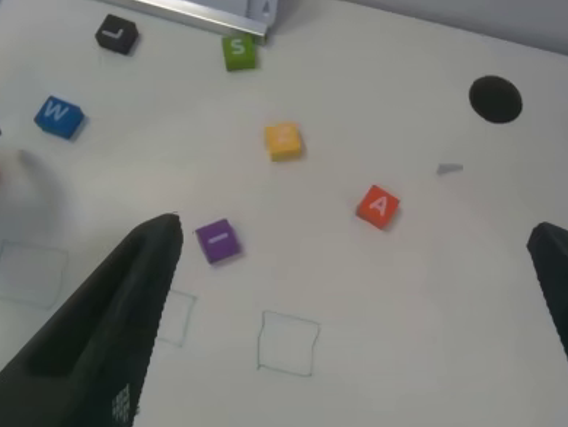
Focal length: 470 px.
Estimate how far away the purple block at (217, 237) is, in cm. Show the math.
Real size: about 3.2 cm
Opposite edges: (212, 224), (225, 258)
Size in pixels = sqrt((225 - 212)^2 + (258 - 224)^2) = 36 px
Distance = focal length * real size / size in pixels = 470 * 3.2 / 36 = 41.8 cm
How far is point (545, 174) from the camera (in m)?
0.484
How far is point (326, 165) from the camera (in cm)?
46.1
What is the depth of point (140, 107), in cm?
45.8
